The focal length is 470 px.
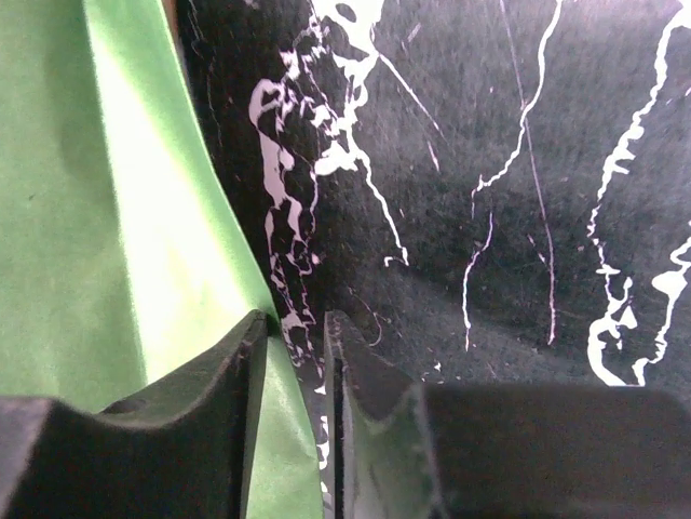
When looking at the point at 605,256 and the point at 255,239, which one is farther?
the point at 255,239

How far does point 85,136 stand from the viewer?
6.46 inches

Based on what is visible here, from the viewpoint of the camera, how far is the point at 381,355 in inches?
7.94

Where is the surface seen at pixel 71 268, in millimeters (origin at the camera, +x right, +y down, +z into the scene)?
(-97, 3, 160)

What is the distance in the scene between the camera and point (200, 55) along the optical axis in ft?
0.639

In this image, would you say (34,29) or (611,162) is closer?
(611,162)

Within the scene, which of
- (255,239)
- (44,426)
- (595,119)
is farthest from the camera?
(255,239)

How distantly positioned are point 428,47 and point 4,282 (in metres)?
0.156

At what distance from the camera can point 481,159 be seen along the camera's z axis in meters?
0.149

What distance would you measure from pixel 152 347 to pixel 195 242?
0.044 m

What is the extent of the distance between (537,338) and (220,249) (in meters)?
0.113

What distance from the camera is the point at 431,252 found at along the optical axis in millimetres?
170

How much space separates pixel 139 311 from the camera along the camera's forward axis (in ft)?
0.559

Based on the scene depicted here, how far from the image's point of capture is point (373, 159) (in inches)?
6.65

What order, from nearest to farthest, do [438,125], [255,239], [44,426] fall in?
[44,426] < [438,125] < [255,239]

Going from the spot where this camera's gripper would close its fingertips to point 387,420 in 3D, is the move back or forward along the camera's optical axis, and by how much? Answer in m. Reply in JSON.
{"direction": "back", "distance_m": 0.103}

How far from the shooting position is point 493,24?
13.3cm

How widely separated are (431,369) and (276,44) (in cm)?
13.8

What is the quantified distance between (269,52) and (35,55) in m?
0.081

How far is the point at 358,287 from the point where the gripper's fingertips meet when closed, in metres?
0.052

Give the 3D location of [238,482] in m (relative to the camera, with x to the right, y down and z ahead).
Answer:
(-0.023, 0.049, 0.100)

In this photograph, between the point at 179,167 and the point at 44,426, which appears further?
the point at 179,167

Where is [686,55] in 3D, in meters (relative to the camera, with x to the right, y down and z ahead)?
(0.080, -0.048, 0.114)

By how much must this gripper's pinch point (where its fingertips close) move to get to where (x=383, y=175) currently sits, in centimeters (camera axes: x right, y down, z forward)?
(3.0, -4.9, 2.1)

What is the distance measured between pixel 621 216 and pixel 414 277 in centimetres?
7.0

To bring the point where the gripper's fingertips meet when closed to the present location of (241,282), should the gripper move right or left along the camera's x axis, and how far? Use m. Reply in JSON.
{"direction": "left", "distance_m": 0.020}

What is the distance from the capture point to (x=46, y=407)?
0.034m
